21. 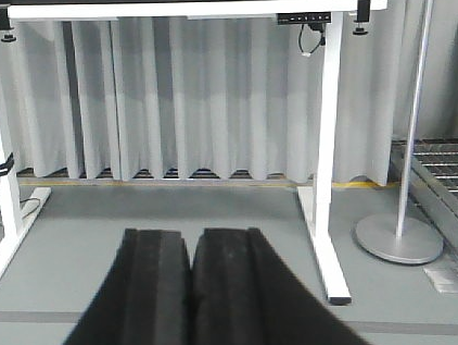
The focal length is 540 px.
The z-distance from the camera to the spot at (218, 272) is 0.10 meters.
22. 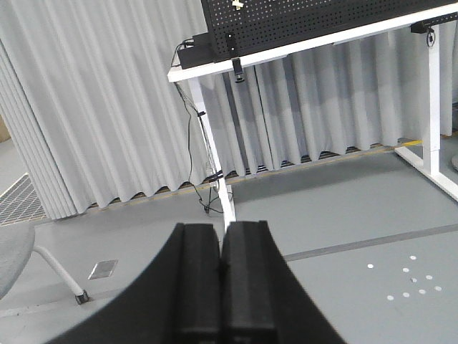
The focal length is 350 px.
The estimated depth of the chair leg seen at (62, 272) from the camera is 1.44 meters.
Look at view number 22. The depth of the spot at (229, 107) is 2.05 meters.
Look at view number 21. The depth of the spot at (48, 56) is 2.06 meters.
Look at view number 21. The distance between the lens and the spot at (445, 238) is 1.86 meters.
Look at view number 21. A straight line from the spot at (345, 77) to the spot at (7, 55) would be 1.32 meters long.
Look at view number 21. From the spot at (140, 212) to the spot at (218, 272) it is 1.98 meters.
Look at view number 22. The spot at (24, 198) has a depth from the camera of 2.74 meters.
